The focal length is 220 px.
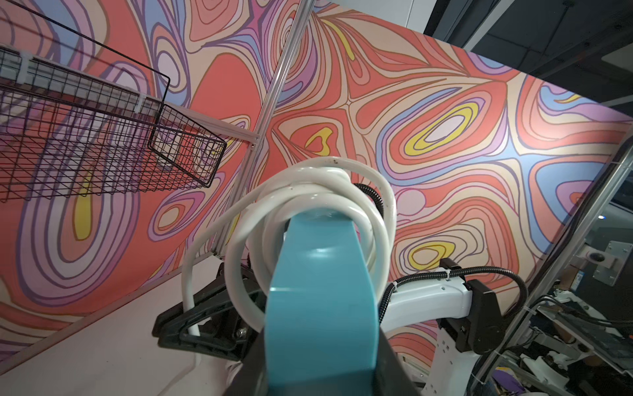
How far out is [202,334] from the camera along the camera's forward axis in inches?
7.34

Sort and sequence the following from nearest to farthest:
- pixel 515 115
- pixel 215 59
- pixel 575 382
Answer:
pixel 215 59
pixel 515 115
pixel 575 382

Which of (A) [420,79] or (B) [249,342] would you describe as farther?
(A) [420,79]

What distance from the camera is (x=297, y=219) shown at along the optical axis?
0.10m

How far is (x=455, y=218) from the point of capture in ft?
2.34

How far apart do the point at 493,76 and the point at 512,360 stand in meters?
1.25

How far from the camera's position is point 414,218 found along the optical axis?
73.6 cm

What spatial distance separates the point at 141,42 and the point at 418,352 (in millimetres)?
1092

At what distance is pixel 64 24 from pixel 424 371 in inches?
46.36

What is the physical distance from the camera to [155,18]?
39.1cm

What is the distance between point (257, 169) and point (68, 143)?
0.52 meters

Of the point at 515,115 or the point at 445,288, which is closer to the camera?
the point at 445,288

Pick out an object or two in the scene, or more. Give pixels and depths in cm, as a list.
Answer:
- coils (325, 195): 10.1 cm

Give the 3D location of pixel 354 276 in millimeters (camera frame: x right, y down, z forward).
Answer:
(11, 23, 68)

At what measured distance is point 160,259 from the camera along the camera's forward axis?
25.15 inches

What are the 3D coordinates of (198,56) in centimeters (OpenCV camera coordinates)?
(-26.7, -29.0, 49.6)

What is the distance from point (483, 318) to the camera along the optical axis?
1.160ft

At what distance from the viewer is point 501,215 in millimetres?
688
